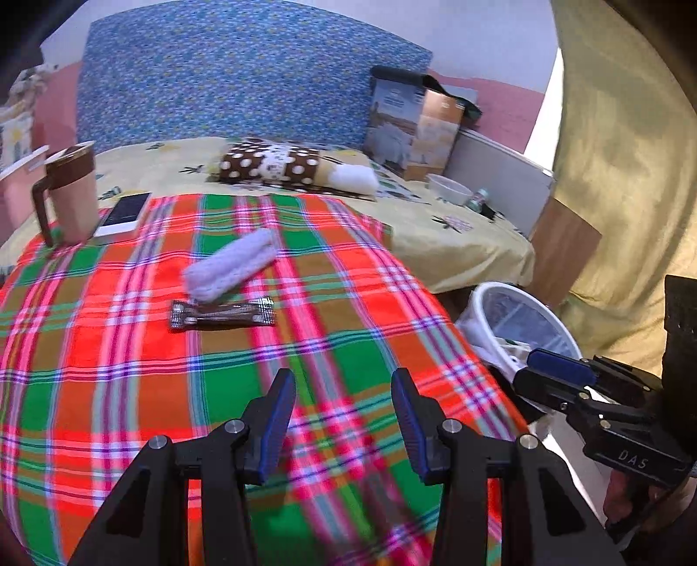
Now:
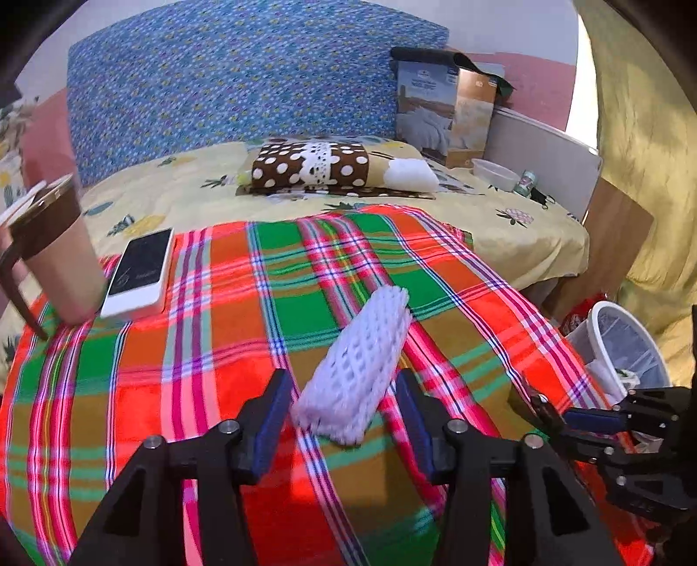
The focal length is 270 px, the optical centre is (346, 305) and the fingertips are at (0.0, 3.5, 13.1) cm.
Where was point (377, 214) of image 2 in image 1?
[295, 197]
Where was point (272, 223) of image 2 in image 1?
[218, 195]
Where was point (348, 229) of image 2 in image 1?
[266, 202]
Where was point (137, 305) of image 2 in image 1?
[120, 231]
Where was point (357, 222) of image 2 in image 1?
[275, 199]
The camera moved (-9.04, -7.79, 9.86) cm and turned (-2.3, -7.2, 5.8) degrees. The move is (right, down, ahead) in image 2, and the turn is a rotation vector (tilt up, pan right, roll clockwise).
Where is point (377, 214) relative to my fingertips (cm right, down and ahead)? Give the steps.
Same point in image 1: (295, 197)
Lens distortion: too large to triangulate
Depth by eye ≈ 31.9 cm
Right of the camera ≈ 3.9 cm
Down from the camera ≈ -11.3 cm
From the fingertips = (right, down, depth) - fingertips = (3.9, -11.3, 31.9) - (0.0, 3.5, 13.1) = (3.9, -14.8, 18.8) cm
Would the fingertips close on that exact spot? no
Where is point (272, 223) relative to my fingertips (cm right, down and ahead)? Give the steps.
Same point in image 1: (218, 195)
Lens distortion: too large to triangulate
Depth by eye ≈ 27.7 cm
Right of the camera ≈ -8.0 cm
Down from the camera ≈ -9.1 cm
From the fingertips = (right, down, depth) - fingertips = (-8.0, -9.1, 27.7) - (0.0, 3.5, 13.1) = (-8.0, -12.6, 14.6) cm
Would the fingertips close on that exact spot? no
